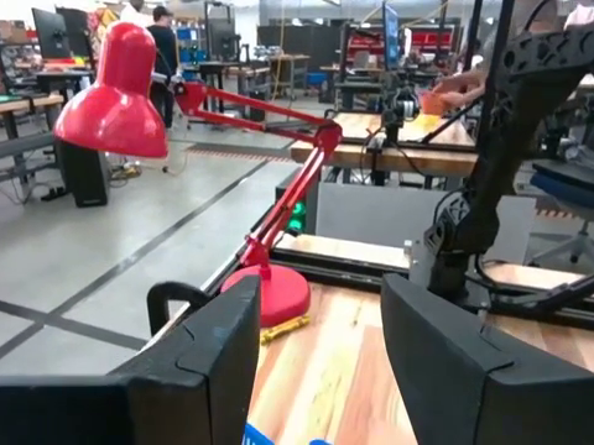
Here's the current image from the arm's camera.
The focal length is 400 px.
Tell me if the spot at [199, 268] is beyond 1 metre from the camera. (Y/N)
Y

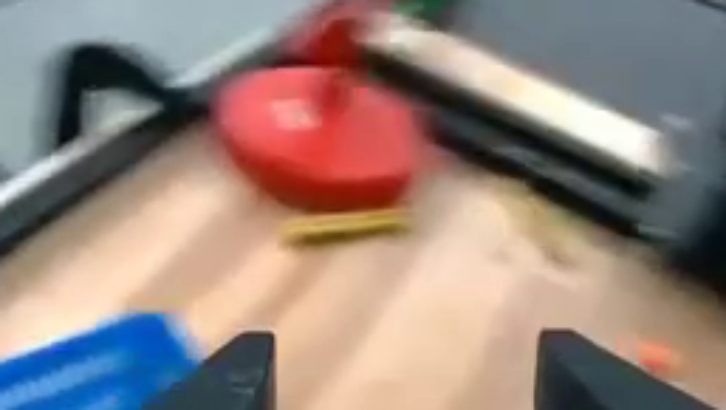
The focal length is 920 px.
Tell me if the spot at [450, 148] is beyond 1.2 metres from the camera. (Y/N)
N

